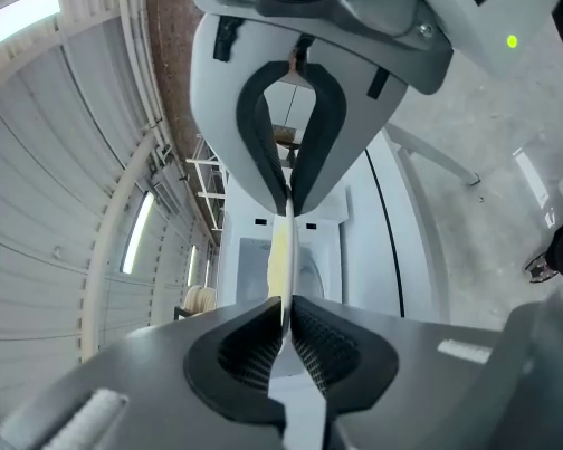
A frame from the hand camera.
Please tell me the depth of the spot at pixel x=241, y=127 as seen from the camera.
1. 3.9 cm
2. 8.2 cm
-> 2. 8.2 cm
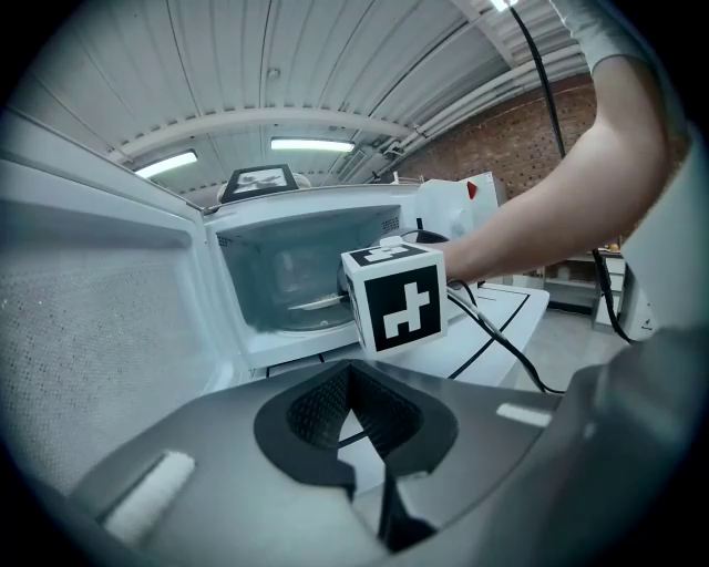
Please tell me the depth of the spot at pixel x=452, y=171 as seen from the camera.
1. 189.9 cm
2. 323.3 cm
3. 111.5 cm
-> 1. 189.9 cm
